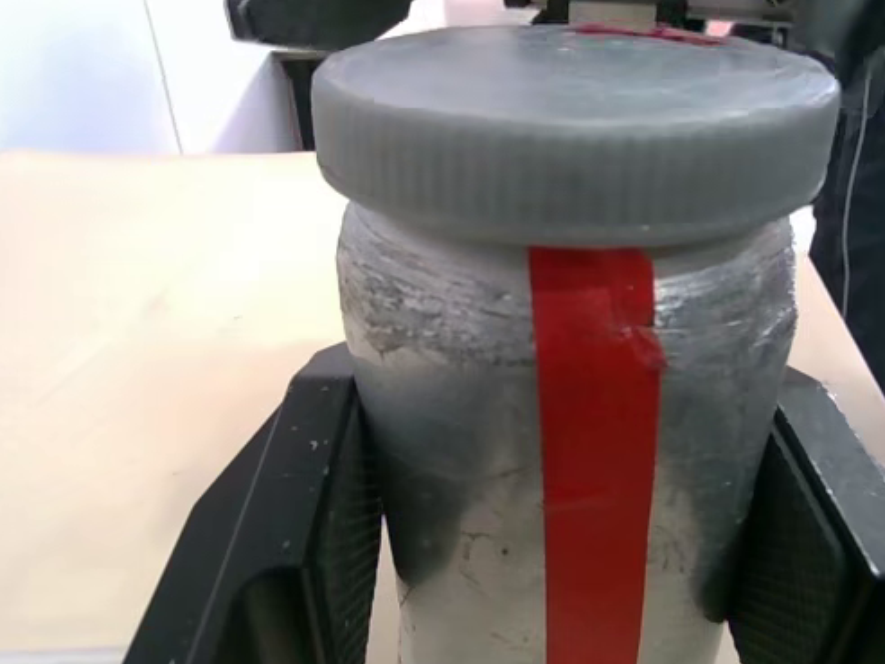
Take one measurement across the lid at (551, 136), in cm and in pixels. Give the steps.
True size ≈ 4.5 cm
Edge pixels: (315, 136), (831, 136)
Size in the image = 831 - 315 = 516 px
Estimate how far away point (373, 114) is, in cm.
5.7
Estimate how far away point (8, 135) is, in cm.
70.1
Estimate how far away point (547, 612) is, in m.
0.07
